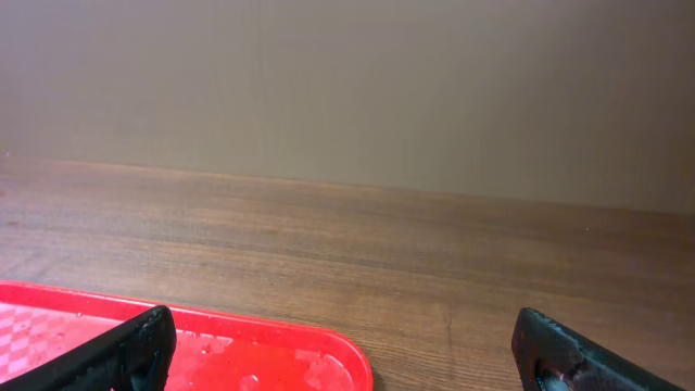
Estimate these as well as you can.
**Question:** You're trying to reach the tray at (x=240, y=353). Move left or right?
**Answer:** left

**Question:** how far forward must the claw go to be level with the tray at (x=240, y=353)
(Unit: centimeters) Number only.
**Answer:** 14.2

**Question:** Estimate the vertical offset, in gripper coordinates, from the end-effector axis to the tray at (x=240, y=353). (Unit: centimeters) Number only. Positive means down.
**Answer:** 17.5

